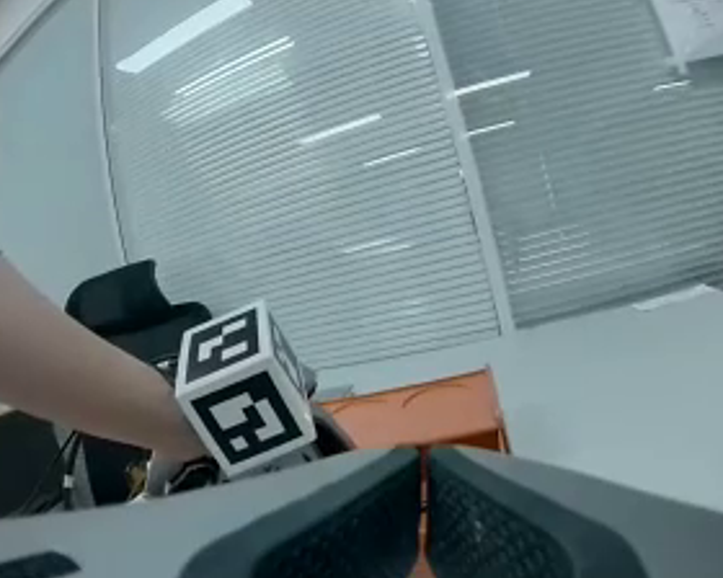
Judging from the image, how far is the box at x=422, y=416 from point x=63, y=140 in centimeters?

~162.7cm.

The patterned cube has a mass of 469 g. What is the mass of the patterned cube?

The patterned cube has a mass of 469 g.

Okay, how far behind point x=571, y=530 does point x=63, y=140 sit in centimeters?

~120.6cm.

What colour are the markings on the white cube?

Black

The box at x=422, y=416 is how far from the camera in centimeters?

~42.4cm.

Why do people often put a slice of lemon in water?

A slice of lemon gives plain water a fresh, slightly tangy flavour.

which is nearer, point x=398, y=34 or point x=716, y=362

Point x=716, y=362.

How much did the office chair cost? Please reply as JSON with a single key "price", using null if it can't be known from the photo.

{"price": null}

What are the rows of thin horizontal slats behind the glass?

Window blinds

